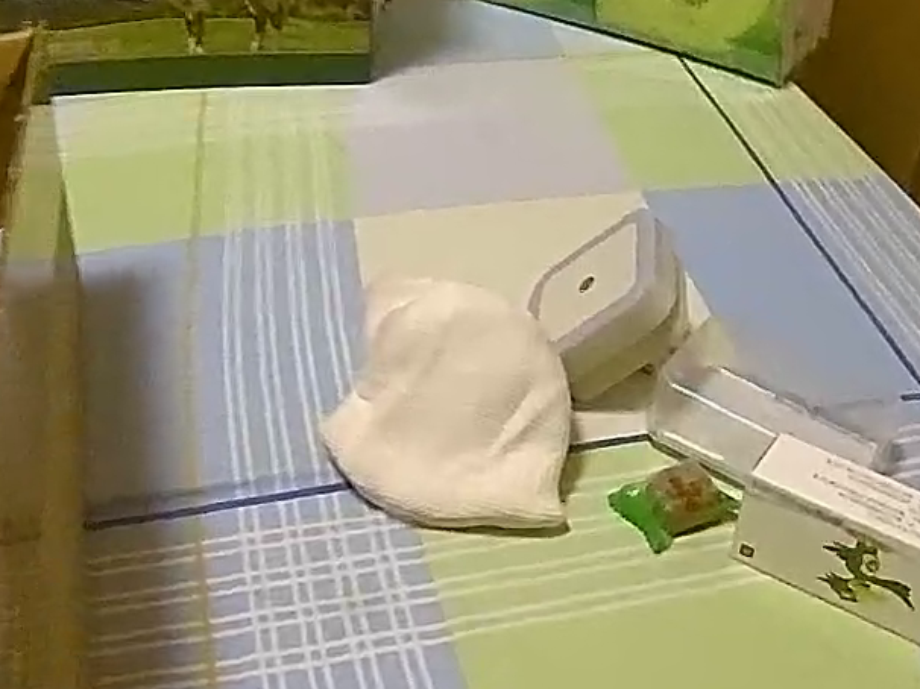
Which way the small white carton at (x=863, y=542) moves to reach the white cloth at (x=448, y=425), left or right in the image: left.
Vertical direction of the white cloth at (x=448, y=425) from the small white carton at (x=863, y=542) in the frame: up
